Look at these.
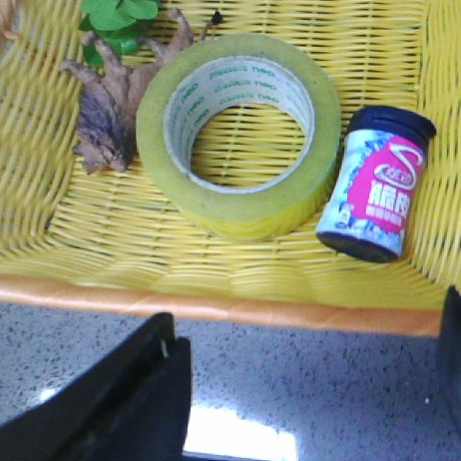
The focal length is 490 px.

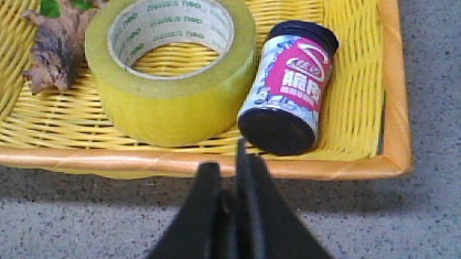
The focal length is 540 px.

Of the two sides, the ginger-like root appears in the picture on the left.
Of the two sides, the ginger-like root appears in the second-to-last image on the left.
